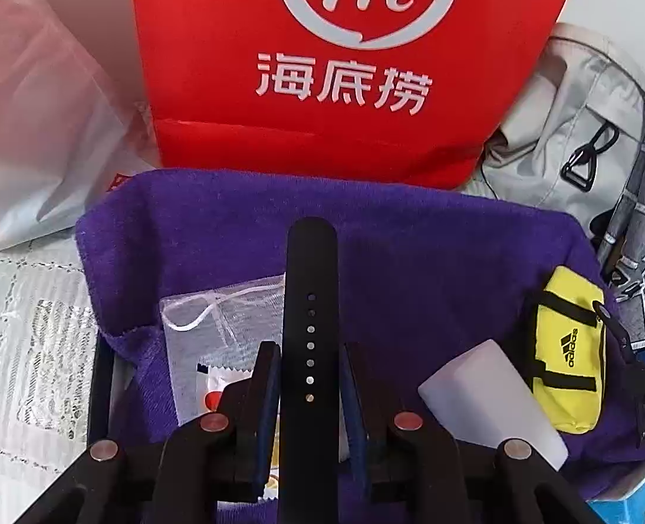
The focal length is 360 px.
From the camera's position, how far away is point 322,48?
160 millimetres

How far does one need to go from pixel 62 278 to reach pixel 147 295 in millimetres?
71

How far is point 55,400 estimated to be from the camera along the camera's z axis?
147 millimetres

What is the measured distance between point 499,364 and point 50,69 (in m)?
0.269

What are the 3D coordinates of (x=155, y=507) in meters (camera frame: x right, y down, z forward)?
(-0.030, 0.045, 0.050)

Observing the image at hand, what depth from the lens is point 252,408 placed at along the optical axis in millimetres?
86

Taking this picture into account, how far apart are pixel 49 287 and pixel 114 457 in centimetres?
17.0

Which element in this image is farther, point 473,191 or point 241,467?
point 473,191

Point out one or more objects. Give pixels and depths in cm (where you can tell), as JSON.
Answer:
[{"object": "grey fabric bag", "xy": [568, 128], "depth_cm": 22.3}, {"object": "white sponge block", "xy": [486, 400], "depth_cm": 14.3}, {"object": "purple towel", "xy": [433, 263], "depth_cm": 23.6}, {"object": "long black watch strap", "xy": [312, 287], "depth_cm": 13.6}, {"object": "red paper bag", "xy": [344, 16], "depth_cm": 14.5}, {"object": "blue box", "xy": [639, 506]}]

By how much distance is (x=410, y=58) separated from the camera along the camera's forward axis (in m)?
0.166

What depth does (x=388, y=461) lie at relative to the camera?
0.071m

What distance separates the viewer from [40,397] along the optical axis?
0.473 ft

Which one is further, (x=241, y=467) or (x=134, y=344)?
(x=134, y=344)

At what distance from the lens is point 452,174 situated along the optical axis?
0.248 meters

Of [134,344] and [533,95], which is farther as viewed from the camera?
[533,95]

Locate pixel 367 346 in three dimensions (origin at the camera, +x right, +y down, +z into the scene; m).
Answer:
(0.025, 0.047, 0.198)

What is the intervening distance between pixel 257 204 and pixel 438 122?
0.397 feet

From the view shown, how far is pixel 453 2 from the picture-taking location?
0.136m
